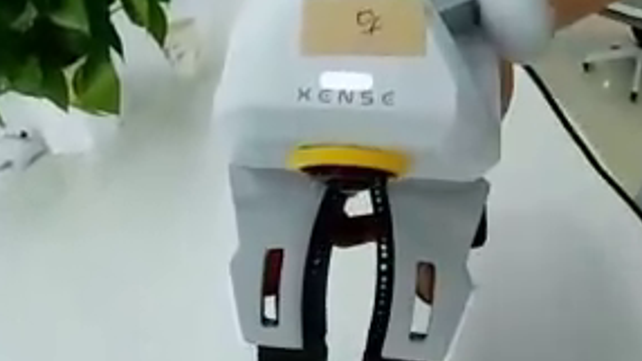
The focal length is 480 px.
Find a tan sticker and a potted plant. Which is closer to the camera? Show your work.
Tan sticker: pixel (337, 23), depth ≈ 9.4 cm
Potted plant: pixel (34, 34), depth ≈ 42.0 cm
Depths: 9.4 < 42.0
Closer to the camera: tan sticker
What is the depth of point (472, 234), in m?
0.150
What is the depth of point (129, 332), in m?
0.345
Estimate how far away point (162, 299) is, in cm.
36.8
